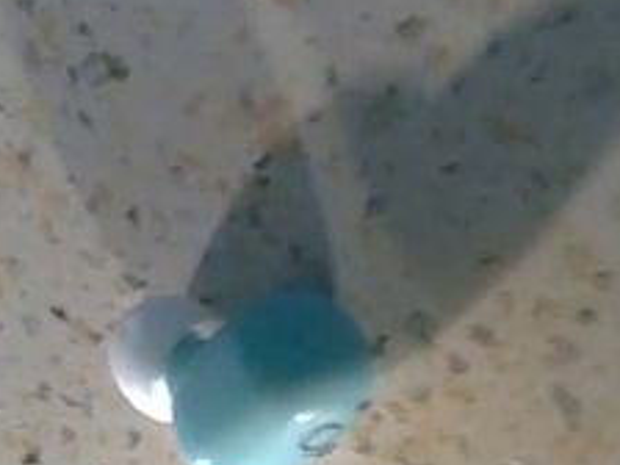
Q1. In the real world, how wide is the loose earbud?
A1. 19 millimeters.

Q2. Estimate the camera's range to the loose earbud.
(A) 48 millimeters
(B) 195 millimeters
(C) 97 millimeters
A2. (C)

